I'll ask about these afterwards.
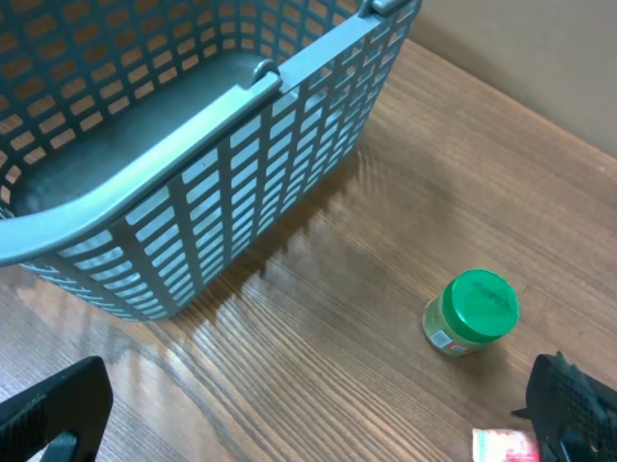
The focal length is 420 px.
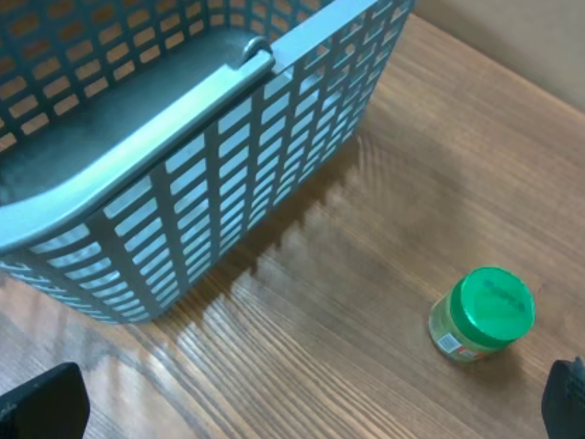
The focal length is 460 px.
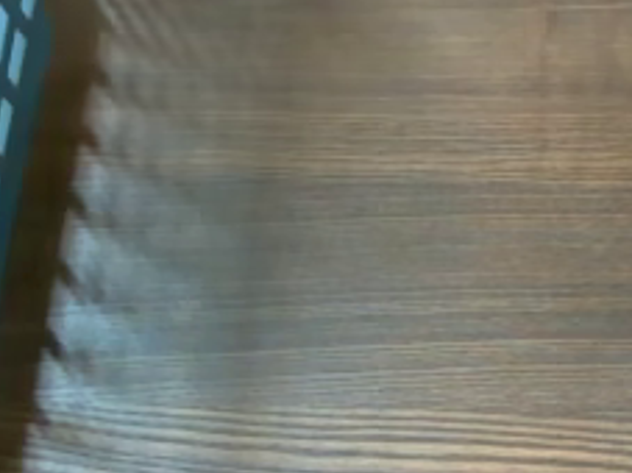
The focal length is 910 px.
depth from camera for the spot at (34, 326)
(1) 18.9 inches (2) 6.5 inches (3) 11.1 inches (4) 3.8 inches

1

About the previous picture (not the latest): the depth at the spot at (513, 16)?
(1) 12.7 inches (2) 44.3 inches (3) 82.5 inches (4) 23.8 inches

4

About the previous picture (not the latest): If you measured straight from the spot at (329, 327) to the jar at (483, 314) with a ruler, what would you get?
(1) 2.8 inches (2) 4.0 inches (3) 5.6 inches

3

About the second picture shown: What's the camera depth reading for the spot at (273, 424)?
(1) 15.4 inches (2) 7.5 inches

1

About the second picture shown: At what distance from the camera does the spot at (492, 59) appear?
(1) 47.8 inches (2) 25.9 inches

2

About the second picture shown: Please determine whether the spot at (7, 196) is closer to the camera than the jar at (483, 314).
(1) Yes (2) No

2

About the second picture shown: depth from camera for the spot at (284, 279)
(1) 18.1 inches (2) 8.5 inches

1

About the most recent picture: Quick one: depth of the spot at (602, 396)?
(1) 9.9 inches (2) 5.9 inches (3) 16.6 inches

3

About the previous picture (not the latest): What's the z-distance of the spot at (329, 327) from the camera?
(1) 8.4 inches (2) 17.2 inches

2

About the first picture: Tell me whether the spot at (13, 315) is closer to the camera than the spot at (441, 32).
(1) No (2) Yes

2

